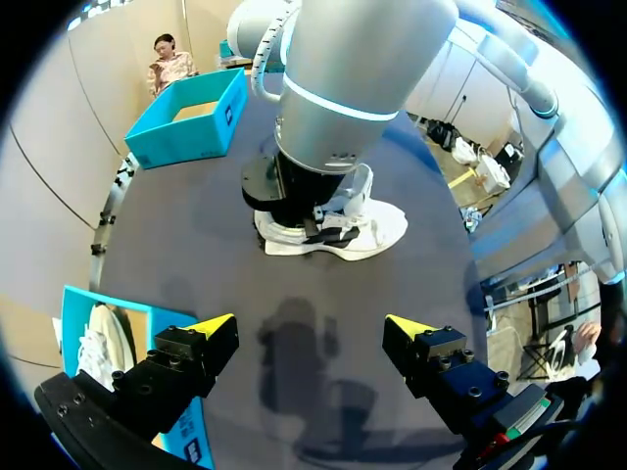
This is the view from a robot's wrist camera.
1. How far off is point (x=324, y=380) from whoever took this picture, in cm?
29.7 centimeters
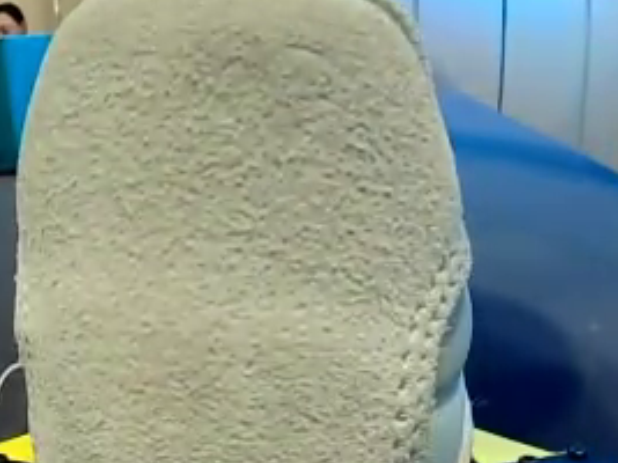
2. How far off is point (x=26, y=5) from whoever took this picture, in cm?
223.5 centimeters
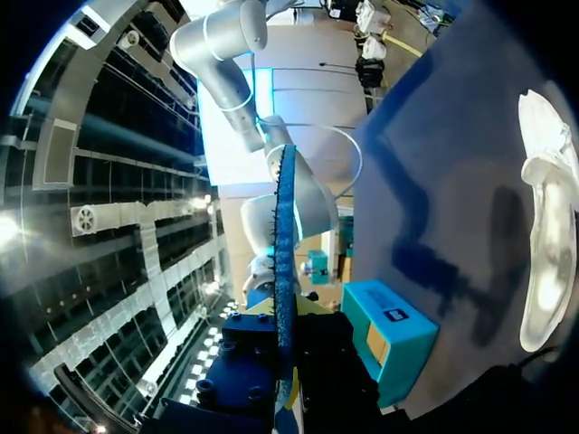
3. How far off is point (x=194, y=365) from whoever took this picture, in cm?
365.3 centimeters
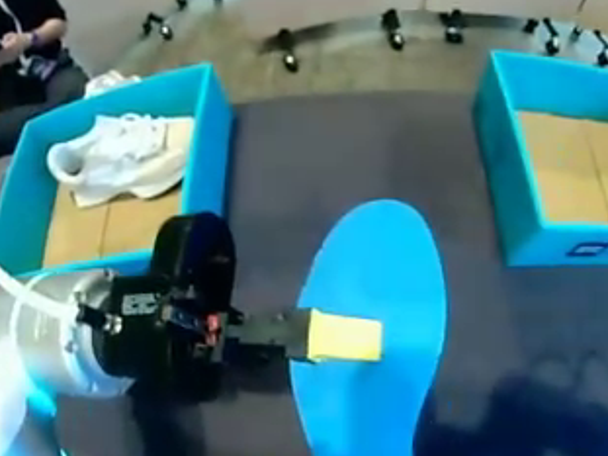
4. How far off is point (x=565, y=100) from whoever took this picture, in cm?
59.6 centimeters
